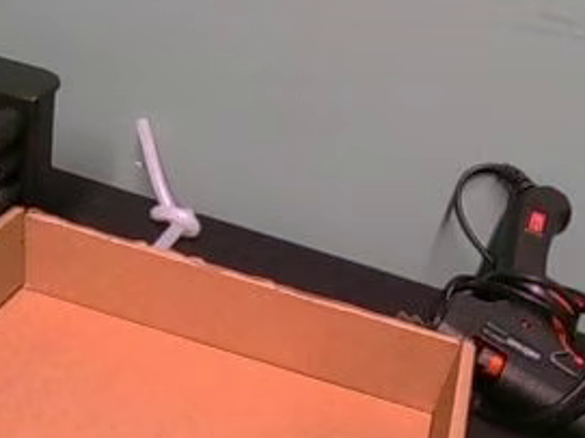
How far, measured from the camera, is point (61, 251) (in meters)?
0.366

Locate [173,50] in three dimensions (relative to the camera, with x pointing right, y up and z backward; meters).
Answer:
(-0.059, 0.084, -0.432)

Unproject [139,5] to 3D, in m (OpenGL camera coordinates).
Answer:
(-0.075, 0.106, -0.428)

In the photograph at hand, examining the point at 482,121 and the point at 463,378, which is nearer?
the point at 463,378

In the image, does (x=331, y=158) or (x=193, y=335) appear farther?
(x=331, y=158)

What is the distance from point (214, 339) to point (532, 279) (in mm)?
136

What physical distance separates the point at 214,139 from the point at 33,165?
11.0 cm

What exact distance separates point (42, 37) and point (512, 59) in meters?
0.243

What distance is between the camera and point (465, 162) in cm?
40.8

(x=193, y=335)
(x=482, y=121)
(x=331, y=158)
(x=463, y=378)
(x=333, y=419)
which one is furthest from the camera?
(x=331, y=158)

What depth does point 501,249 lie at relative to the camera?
386mm

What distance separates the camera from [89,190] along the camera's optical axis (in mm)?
466

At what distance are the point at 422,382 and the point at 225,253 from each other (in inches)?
5.26

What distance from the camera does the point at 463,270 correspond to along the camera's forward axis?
43.5 centimetres

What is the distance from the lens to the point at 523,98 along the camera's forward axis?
385 mm

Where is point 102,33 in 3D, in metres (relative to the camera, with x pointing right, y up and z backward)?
(-0.096, 0.094, -0.442)

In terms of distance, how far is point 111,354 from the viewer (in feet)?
1.155

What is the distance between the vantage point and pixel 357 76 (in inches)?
16.01

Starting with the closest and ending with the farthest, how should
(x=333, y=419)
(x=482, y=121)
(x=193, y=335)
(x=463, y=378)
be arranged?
(x=463, y=378) → (x=333, y=419) → (x=193, y=335) → (x=482, y=121)

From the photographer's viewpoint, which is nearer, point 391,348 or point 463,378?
point 463,378

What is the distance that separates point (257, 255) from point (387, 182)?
76mm

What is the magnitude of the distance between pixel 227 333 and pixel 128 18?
6.87 inches

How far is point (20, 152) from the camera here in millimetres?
356
